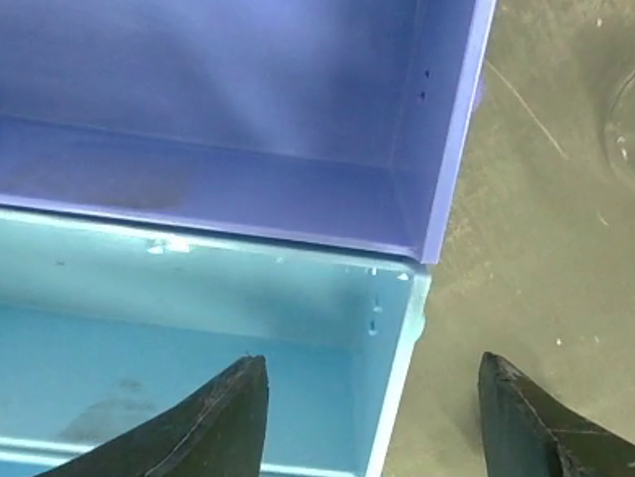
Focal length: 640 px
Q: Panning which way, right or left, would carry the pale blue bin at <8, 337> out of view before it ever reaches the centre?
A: right
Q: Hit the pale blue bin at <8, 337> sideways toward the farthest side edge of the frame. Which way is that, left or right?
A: right
